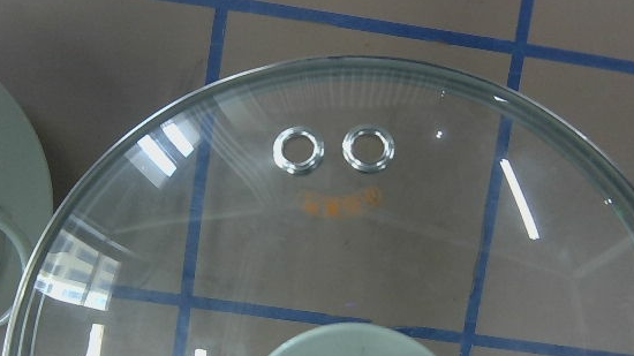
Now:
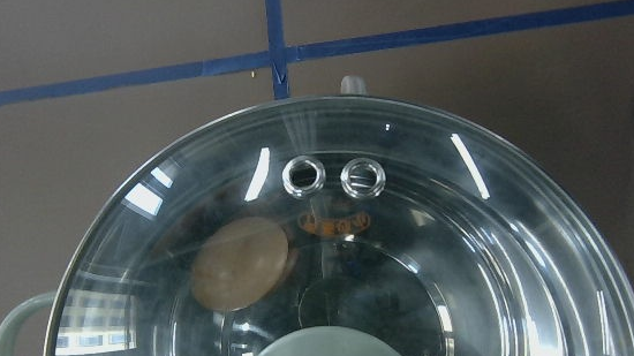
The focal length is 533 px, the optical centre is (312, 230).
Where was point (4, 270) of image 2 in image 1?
out of view
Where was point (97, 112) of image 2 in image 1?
out of view
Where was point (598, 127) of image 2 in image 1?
[152, 88]
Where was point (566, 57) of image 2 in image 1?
[139, 25]
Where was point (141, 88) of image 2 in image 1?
out of view
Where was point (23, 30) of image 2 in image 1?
out of view
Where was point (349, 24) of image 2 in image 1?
out of view
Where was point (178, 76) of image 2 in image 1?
out of view
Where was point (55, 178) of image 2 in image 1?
out of view
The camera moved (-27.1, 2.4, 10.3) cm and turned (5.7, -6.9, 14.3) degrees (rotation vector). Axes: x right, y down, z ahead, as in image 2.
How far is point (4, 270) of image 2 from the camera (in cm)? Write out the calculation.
In image 1: out of view, so can't triangulate
Estimated depth ≈ 36.8 cm
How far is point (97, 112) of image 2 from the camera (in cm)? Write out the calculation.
In image 1: out of view, so can't triangulate
Estimated depth ≈ 35.9 cm
